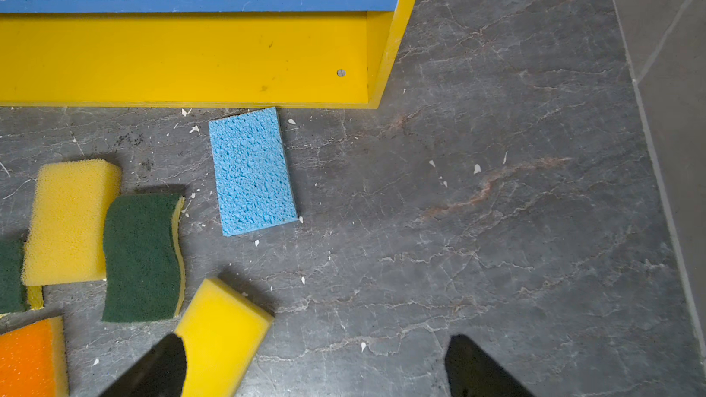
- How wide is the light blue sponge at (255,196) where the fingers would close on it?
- That'd be about 7 centimeters.
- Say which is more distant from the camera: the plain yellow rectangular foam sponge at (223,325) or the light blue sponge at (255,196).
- The light blue sponge, it's more distant.
